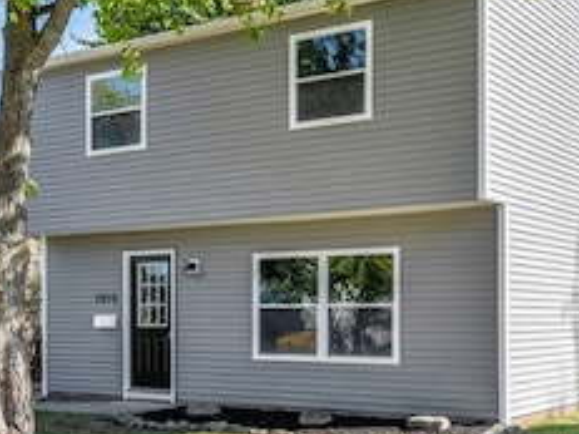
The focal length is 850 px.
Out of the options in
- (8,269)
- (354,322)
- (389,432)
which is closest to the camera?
(8,269)

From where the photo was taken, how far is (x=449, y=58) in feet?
32.6

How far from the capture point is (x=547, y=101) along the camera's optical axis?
11.2m

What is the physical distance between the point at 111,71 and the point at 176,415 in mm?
5310

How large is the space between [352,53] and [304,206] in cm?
193

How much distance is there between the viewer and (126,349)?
1293 cm

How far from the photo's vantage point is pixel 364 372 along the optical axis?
10.6 m

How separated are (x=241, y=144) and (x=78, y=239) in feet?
12.1

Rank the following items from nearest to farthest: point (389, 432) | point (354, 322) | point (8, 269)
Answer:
point (8, 269) → point (389, 432) → point (354, 322)

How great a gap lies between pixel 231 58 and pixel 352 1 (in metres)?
2.01

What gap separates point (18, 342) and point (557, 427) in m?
6.35

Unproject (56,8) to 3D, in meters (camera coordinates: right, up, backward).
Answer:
(-1.70, 1.49, -6.46)

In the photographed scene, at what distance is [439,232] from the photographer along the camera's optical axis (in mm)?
10282

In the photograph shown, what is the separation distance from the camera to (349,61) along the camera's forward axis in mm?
10737

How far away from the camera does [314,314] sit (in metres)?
11.1

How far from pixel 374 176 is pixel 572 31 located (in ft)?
12.9

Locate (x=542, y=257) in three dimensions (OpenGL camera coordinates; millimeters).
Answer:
(3180, -524, -10734)

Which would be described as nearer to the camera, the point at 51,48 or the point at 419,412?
the point at 51,48

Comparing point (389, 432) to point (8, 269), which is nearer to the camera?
point (8, 269)

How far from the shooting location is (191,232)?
12.3m

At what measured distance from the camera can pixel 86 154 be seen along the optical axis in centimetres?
1304

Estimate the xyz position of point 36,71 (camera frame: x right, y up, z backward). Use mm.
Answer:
(-1895, 1065, -6587)
